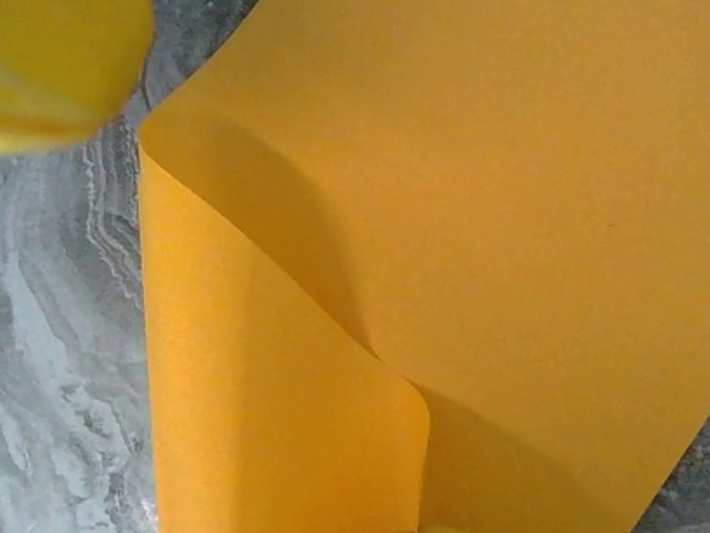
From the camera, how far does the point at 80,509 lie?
114 millimetres

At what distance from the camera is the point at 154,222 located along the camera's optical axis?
0.120 meters

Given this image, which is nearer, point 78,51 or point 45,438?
point 78,51

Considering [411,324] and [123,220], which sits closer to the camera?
[411,324]

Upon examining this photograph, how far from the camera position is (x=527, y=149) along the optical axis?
0.102 meters

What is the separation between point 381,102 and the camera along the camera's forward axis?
0.366ft

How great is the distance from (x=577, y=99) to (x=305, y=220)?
4.6 cm

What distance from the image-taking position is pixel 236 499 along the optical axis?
103 mm

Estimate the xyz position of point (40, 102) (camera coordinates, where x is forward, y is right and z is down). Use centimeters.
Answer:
(6.9, -3.0, -1.6)

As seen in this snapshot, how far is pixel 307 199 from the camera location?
0.368 feet

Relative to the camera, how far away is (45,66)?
6.7 centimetres

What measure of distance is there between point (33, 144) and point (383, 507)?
65 millimetres

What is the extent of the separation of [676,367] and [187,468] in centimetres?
7.5

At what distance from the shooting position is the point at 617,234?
95 millimetres

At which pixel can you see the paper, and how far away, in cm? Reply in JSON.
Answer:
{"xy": [582, 154], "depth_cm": 9.9}

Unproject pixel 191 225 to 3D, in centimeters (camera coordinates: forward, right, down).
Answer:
(11.8, -2.8, -0.7)
